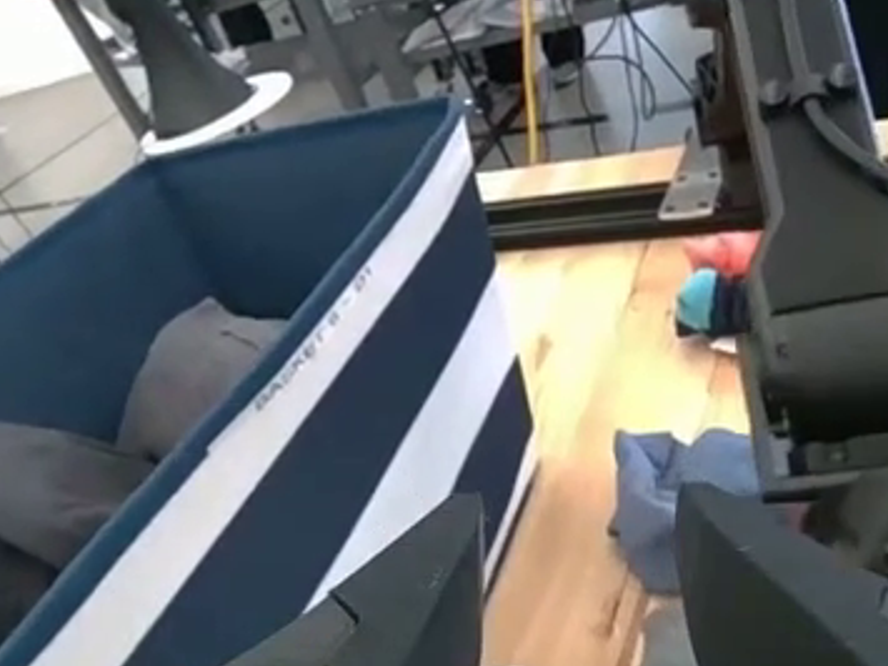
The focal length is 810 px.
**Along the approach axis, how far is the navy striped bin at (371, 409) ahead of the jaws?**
248mm.

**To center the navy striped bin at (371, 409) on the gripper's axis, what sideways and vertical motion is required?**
71mm to the left, 79mm down.

